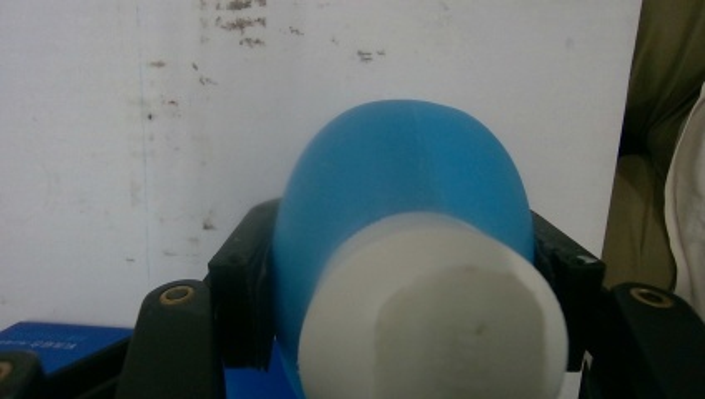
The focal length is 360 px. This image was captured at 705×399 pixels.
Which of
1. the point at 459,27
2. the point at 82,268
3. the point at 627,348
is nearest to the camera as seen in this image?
the point at 627,348

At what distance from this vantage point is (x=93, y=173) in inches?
8.95

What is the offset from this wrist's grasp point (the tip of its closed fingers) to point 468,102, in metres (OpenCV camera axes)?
(0.061, -0.067, 0.108)

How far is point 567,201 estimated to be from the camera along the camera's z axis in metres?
0.230

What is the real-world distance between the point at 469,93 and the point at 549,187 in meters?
0.079

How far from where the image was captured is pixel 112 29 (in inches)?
8.46

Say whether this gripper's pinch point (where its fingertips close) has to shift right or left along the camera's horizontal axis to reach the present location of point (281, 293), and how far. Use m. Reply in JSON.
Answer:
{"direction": "left", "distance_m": 0.026}

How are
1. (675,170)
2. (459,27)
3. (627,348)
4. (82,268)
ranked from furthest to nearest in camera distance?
(675,170) → (82,268) → (459,27) → (627,348)

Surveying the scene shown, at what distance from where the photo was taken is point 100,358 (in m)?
0.066

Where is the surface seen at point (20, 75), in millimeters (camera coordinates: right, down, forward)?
(-203, -76, 219)

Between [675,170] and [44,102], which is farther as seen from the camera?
[675,170]

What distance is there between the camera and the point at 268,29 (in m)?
0.215

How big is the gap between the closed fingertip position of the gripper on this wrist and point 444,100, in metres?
0.136

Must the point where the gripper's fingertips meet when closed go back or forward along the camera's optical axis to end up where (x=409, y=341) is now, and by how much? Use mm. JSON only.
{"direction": "back", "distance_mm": 56}

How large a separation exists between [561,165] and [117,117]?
0.917 feet

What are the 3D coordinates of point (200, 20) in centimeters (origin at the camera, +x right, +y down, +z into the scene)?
(-9.1, -10.7, 21.4)

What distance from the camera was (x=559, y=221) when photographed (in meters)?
0.232

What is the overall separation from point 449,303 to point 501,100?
197 millimetres

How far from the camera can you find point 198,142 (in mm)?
224

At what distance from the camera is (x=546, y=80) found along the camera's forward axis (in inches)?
8.65

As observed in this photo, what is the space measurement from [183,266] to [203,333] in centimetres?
19.6

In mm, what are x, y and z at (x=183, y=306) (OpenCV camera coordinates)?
(-32, 20, 67)

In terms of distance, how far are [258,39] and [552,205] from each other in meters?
0.211

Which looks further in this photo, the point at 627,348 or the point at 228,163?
the point at 228,163

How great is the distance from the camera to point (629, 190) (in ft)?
1.242

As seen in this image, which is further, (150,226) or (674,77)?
(674,77)

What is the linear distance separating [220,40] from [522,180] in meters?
0.206
